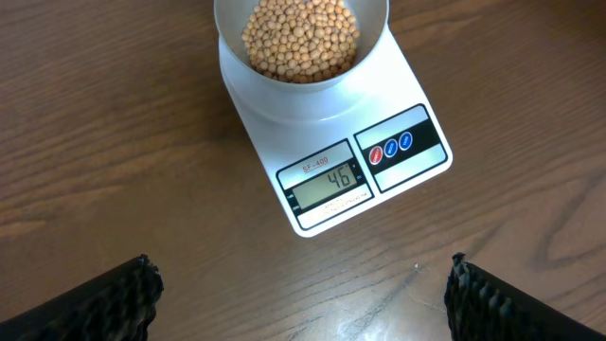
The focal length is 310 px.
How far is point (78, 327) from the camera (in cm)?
6.6
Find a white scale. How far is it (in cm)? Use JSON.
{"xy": [350, 142], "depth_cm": 25.9}
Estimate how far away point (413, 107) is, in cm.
26.4
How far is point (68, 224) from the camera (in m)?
0.268
